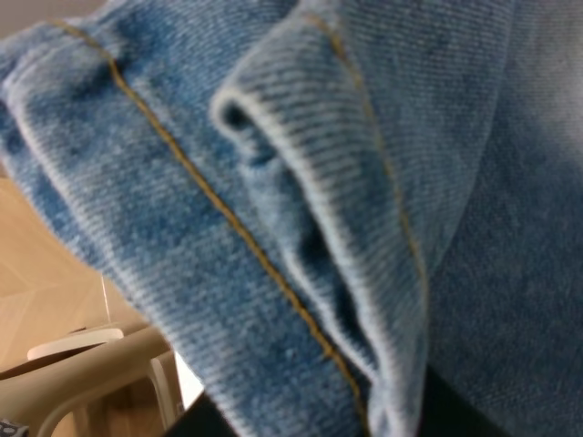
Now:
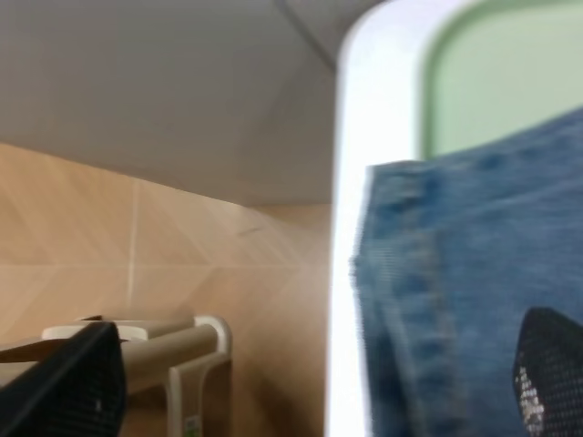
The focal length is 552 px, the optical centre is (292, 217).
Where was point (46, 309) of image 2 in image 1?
[32, 334]
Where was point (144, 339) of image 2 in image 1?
[120, 337]
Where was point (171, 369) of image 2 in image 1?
[152, 360]
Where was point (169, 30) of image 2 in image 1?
out of view
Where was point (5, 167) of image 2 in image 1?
out of view
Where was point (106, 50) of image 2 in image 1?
out of view
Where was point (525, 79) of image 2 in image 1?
out of view
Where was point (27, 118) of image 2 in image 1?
out of view
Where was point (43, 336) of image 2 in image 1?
[27, 358]
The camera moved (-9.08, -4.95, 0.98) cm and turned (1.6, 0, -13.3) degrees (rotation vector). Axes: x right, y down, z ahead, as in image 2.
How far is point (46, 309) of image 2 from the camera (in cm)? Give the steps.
In image 1: (32, 334)
Lens distortion: small
With the camera's turn undone = (32, 334) rotated by (-1.6, 0, 13.3) degrees = (9, 287)
Shift in x = 9 - 46 = -37 px
Pixels from centre = 9 - 292 = -283 px
Depth = (focal length × move right - pixels from centre × move ahead) / shift = (552 × (-9.08) - (-283) × 0.98) / (-37) = (-5012.16 - (-277.34)) / (-37) = -4734.82 / (-37) = 128.0 cm
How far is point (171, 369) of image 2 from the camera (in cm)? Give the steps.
In image 1: (152, 360)
Lens distortion: small
With the camera's turn undone = (152, 360) rotated by (-1.6, 0, 13.3) degrees = (120, 340)
Shift in x = 120 - 171 = -51 px
Pixels from centre = 120 - 292 = -172 px
Depth = (focal length × move right - pixels from centre × move ahead) / shift = (552 × (-9.08) - (-172) × 0.98) / (-51) = (-5012.16 - (-168.56)) / (-51) = -4843.6 / (-51) = 95.0 cm
